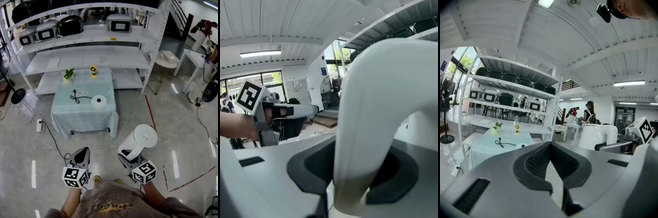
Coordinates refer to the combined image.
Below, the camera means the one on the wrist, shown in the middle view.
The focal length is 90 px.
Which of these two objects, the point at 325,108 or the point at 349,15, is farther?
the point at 325,108

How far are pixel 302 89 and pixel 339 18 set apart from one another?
3.296 metres

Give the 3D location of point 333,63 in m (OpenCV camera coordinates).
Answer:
(0.200, -2.974, 5.722)

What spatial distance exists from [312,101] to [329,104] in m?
0.859

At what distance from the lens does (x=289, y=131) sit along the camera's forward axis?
0.818 ft

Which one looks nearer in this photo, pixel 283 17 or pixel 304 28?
pixel 283 17

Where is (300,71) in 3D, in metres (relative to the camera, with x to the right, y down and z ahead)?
(-1.511, -1.838, 4.617)

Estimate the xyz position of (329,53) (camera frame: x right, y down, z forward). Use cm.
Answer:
(-13.7, -358.3, 550.3)

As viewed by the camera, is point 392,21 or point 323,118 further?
point 323,118

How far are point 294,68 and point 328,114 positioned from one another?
2.874 meters

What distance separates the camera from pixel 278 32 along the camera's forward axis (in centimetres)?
206.0

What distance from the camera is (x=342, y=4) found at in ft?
4.387

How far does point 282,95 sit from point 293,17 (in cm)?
346.8

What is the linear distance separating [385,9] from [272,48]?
5073mm

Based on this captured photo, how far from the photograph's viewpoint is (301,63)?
15.125 feet

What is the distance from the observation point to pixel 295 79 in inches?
167.94

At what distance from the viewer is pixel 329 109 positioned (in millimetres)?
4324

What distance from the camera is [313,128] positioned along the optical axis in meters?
3.408

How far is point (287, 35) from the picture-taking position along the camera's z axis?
2.333 m

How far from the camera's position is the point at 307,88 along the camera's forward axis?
180.56 inches

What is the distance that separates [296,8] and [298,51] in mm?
2277

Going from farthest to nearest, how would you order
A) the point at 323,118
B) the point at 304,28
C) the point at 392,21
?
the point at 323,118 > the point at 304,28 > the point at 392,21

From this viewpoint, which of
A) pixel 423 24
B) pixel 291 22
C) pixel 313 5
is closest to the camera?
pixel 423 24
